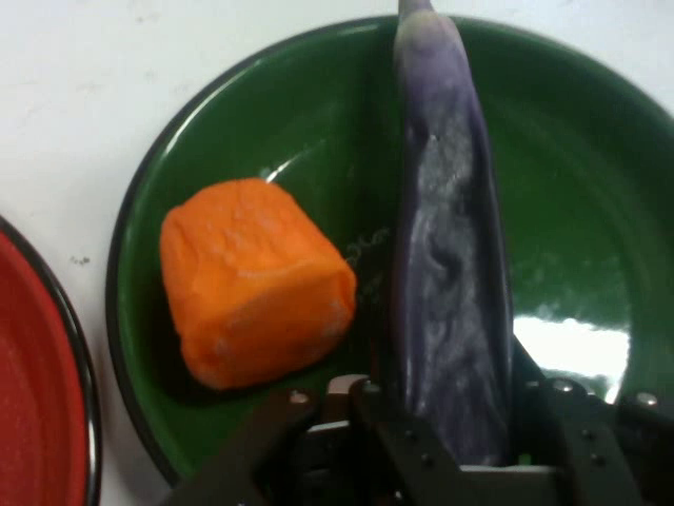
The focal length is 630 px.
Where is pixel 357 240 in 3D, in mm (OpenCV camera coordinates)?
(8, -4, 251)

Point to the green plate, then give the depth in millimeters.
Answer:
(590, 157), 267 millimeters

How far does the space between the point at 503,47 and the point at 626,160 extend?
0.068 meters

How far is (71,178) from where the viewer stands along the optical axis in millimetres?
265

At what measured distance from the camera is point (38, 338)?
20.5cm

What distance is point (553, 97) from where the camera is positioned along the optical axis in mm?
265

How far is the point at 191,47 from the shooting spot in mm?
297

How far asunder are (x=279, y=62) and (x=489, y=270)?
0.131 metres

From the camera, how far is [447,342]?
15.8 cm

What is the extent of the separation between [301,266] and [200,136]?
3.35 inches

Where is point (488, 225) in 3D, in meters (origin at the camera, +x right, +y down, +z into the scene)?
(0.040, -0.007, 0.171)

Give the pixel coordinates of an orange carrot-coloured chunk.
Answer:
(252,279)

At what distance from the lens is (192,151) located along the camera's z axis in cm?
24.0

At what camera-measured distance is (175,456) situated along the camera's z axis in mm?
188

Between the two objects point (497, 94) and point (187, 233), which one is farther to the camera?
point (497, 94)

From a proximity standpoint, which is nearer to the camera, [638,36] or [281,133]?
[281,133]

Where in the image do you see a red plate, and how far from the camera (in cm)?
(32, 391), 21.4 cm

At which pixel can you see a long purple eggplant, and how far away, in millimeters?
(448, 242), 168 millimeters

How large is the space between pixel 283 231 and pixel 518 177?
122 mm

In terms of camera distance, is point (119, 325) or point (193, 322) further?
point (119, 325)

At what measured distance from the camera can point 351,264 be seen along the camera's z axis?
9.73 inches
